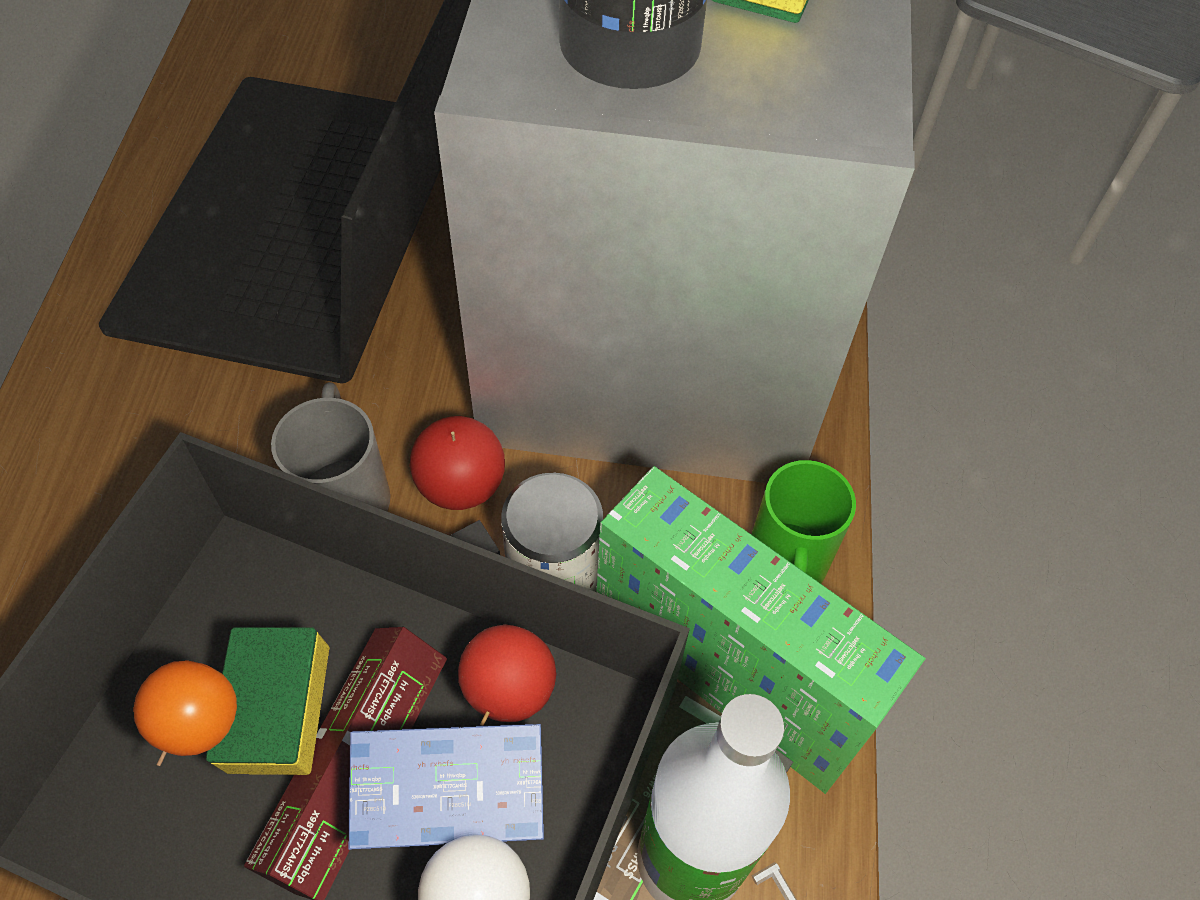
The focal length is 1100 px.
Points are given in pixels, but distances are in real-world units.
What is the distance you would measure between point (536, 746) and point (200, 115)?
0.807 m

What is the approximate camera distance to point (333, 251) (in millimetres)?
1047

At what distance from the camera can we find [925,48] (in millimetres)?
2577

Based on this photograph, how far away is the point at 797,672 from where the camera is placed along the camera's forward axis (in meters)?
0.691

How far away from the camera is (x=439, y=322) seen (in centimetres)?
102.2

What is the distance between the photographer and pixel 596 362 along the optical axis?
0.827m

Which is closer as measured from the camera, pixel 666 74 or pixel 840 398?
pixel 666 74

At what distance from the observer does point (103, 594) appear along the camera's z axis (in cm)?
77.8

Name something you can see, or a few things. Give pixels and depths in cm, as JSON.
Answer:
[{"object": "sponge", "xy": [273, 700], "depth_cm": 74.0}, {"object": "laptop", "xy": [282, 223], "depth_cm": 106.5}]

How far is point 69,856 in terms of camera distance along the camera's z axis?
762 millimetres

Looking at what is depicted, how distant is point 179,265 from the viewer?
103.4 centimetres

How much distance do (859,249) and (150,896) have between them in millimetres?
641

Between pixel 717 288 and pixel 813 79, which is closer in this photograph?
pixel 813 79

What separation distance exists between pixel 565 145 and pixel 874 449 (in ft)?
4.738

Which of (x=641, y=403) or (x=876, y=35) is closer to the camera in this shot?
(x=876, y=35)

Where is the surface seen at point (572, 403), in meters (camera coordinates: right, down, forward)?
(-0.022, -0.037, 0.878)

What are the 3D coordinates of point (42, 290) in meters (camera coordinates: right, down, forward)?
(-1.081, -0.309, 2.126)

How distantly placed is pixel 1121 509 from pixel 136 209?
1.654 metres
